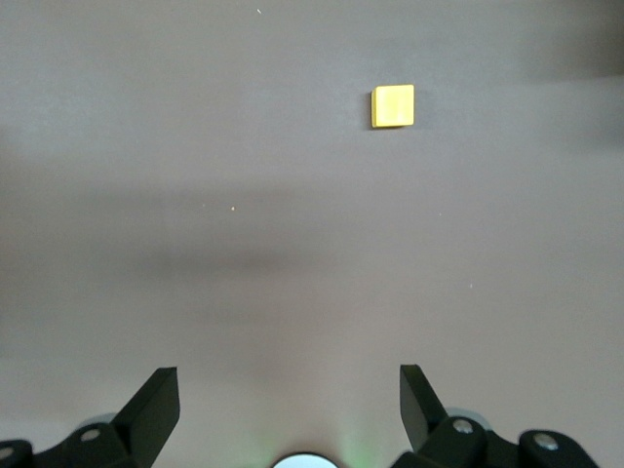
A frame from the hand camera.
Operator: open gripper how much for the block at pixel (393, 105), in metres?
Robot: 0.055 m.
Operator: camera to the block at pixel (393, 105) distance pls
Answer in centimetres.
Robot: 48.9 cm.
